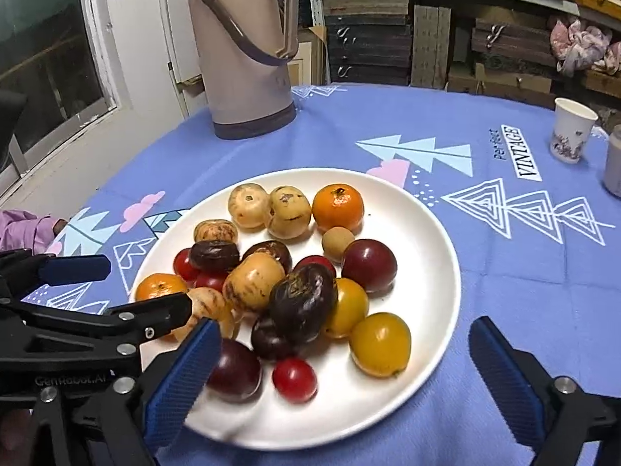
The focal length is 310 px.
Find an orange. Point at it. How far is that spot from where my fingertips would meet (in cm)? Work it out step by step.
Where the fingertips would meet: pixel (346, 320), depth ~ 12.9 cm
Orange: pixel (336, 205), depth ~ 25.5 cm
Ahead = object depth - fingertip depth = 25.5 - 12.9 = 12.6 cm
Right of the fingertips ~ -0.7 cm
Down from the fingertips ~ -6.1 cm
Straight-line distance = sqrt(ahead**2 + right**2 + down**2) = sqrt(12.6**2 + (-0.7)**2 + (-6.1)**2) = 14.0 cm
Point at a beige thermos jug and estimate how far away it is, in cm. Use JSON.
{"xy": [244, 43], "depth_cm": 36.9}
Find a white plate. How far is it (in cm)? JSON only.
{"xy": [350, 401], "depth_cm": 16.4}
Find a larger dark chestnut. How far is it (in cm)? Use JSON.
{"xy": [302, 300], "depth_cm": 16.6}
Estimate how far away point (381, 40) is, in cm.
118.2
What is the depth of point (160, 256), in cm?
24.6
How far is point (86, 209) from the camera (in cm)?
36.0
